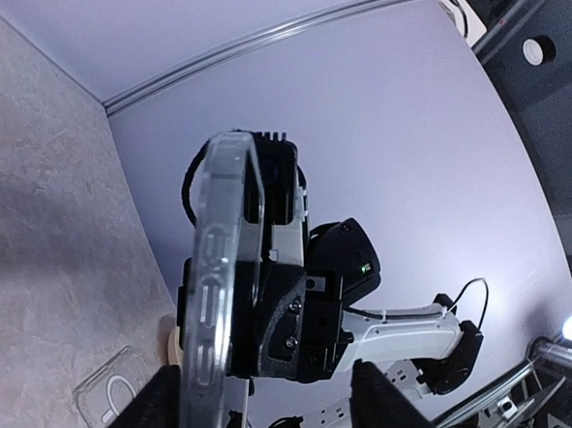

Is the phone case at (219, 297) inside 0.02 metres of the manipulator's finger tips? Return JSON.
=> {"answer": false}
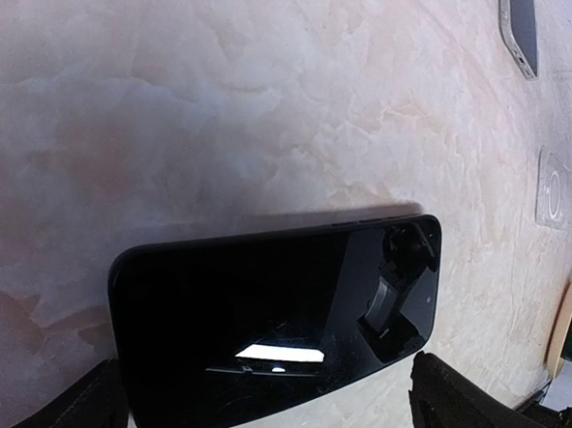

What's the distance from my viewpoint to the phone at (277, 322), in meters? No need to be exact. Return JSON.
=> {"answer_m": 0.11}
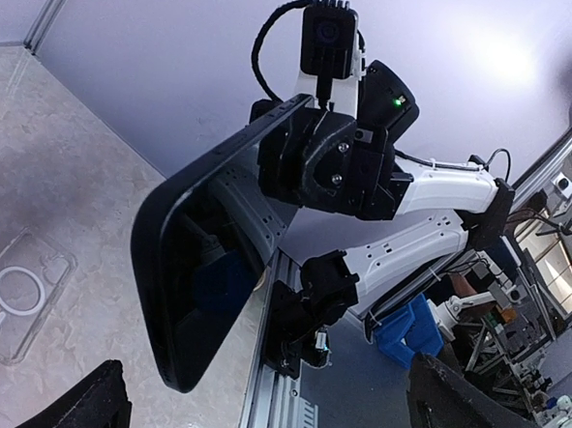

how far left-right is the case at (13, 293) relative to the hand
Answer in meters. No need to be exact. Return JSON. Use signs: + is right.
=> {"right_m": -0.24}
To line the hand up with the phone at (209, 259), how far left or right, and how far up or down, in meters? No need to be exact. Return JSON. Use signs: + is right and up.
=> {"right_m": -0.02, "up_m": 0.04}
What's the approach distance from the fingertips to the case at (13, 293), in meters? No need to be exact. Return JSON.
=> {"answer_m": 0.14}
